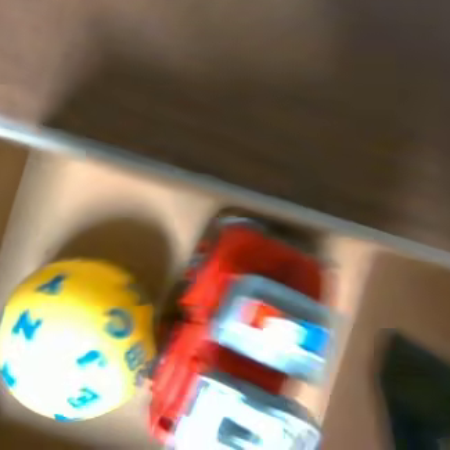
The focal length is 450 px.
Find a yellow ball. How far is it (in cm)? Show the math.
Location: (74, 346)
Opposite edges: (74, 261), (74, 418)
Size in the image = 418 - 261 = 157 px
True size ~ 6.4 cm
Depth = focal length * true size / size in the image = 450 * 6.4 / 157 = 18.3 cm
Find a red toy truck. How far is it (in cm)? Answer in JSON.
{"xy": [247, 334], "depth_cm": 16.7}
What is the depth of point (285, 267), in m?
0.19
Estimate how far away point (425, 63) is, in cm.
23.6
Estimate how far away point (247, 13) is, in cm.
23.5
